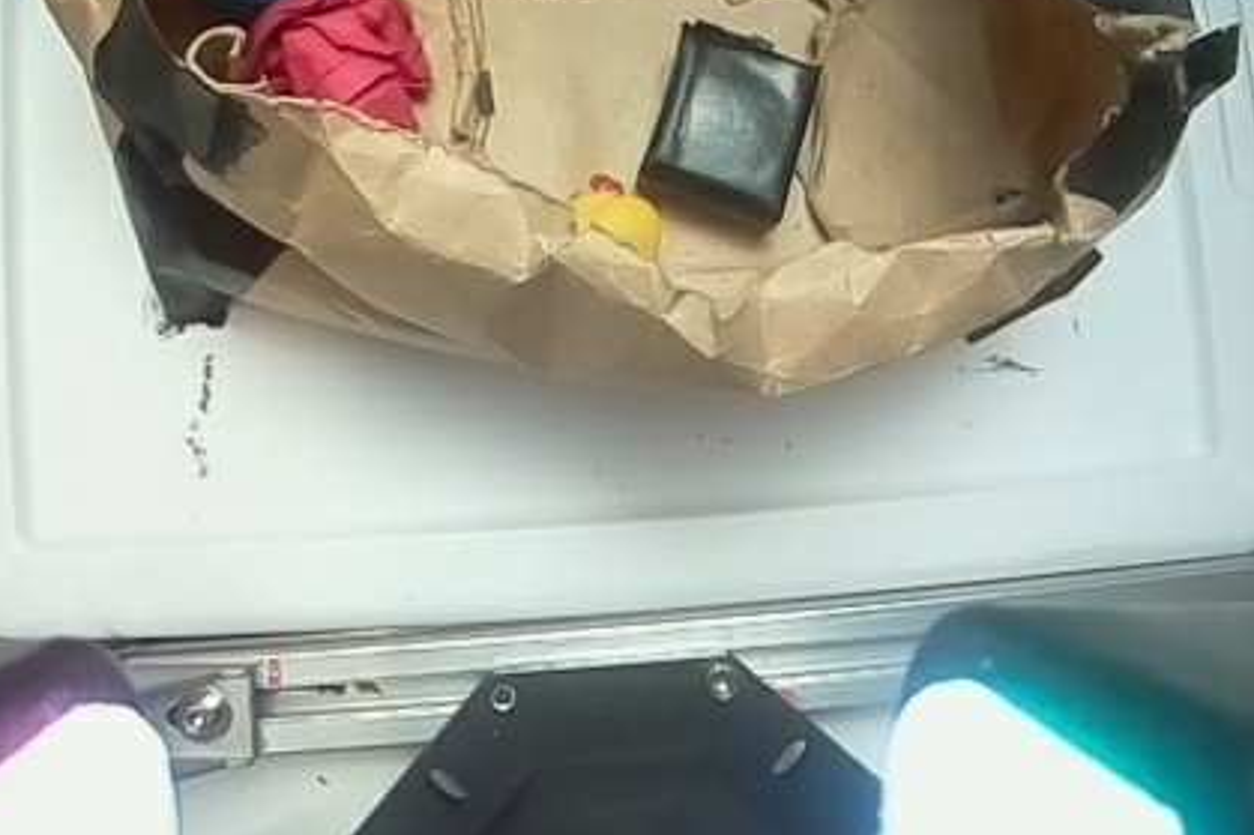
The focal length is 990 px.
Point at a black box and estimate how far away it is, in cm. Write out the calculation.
Location: (737, 124)
Opposite edges: (705, 213), (756, 40)
Size in the image = √((756 − 705)² + (213 − 40)²) = 180 px
Actual size ≈ 5.1 cm
Depth = focal length × actual size ÷ size in the image = 990 × 5.1 ÷ 180 = 28.1 cm
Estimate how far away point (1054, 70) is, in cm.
28.1
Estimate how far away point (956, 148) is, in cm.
29.6
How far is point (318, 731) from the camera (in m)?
0.291
